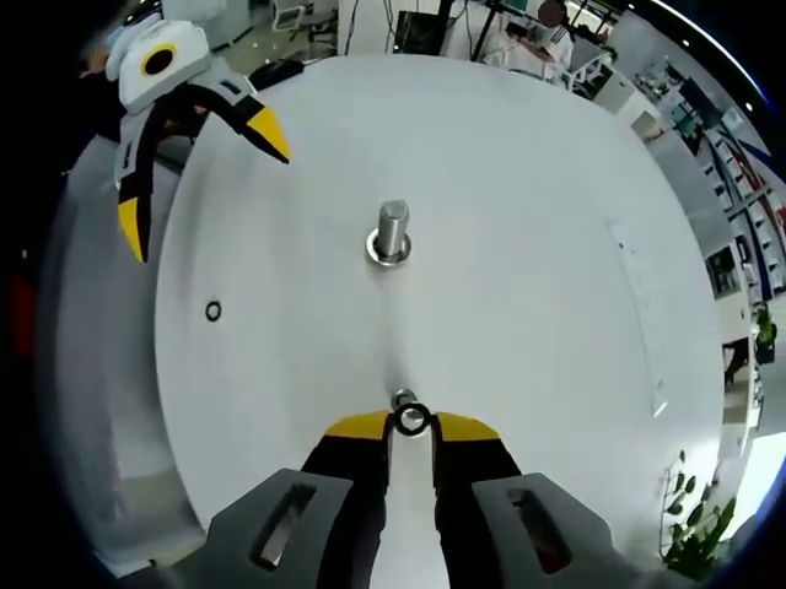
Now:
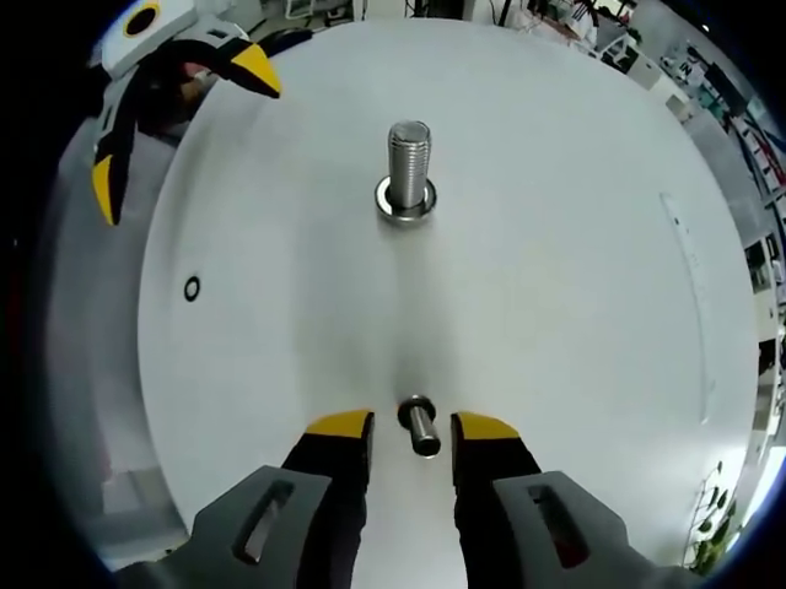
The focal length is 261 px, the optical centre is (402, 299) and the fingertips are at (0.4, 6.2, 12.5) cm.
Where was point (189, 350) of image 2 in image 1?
[211, 363]
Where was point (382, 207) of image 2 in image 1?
[370, 254]
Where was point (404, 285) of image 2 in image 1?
[388, 313]
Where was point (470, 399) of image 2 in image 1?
[448, 402]
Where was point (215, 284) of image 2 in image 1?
[234, 309]
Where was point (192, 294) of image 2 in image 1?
[214, 315]
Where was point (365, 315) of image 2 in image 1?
[360, 337]
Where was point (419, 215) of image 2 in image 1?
[398, 261]
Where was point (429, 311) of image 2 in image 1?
[407, 333]
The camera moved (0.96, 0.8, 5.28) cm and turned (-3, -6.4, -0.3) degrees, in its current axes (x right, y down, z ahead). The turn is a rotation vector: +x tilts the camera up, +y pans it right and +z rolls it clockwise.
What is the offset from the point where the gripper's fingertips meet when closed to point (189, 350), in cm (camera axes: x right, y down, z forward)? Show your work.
Same point in image 1: (211, 363)
Lens distortion: too large to triangulate
Depth by eye: about 13.7 cm
Right of the camera: about -15.0 cm
Down from the camera: about 3.6 cm
Offset = (right, down, depth) - fingertips = (-15.0, 3.6, 13.7) - (0.4, 6.2, 12.5) = (-15.4, -2.6, 1.2) cm
Would the fingertips close on that exact spot? no
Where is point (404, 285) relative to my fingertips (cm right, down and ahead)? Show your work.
Same point in image 1: (388, 313)
Lens distortion: small
Without the rotation = (388, 313) rotated by (3, 6.4, 0.3) degrees = (417, 299)
Disparity in y = 299 - 285 = 14 px
Pixels from centre = 299 - 299 = 0 px
Depth = (focal length * move down - pixels from centre * move ahead) / disparity = (261 * 0.8 - 0 * 5.28) / 14 = (208.8 - 0) / 14 = 208.8 / 14 = 14.9 cm
Right of the camera = (x - centre x) * depth / focal length = (404 - 402) * 14.9 / 261 = 0.1 cm
Down from the camera = (y - centre y) * depth / focal length = (285 - 299) * 14.9 / 261 = -0.8 cm
Offset = (right, down, depth) - fingertips = (0.1, -0.8, 14.9) - (0.4, 6.2, 12.5) = (-0.3, -7.0, 2.4) cm
Would the fingertips close on that exact spot? no
